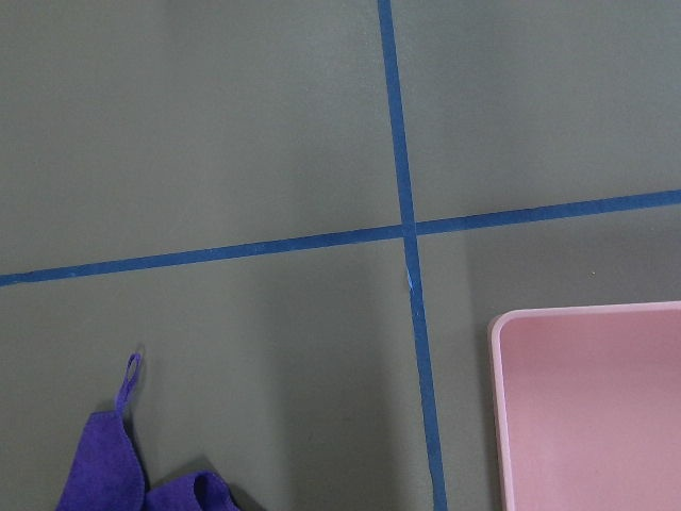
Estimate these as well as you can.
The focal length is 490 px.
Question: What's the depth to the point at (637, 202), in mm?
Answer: 352 millimeters

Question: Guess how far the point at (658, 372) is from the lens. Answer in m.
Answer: 0.337 meters

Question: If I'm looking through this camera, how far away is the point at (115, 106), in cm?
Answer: 42.8 centimeters

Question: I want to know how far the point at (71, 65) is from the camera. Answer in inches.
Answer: 17.2 inches

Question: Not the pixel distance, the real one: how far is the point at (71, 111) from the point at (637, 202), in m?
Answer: 0.468 meters

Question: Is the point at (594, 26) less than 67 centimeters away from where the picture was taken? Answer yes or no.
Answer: yes

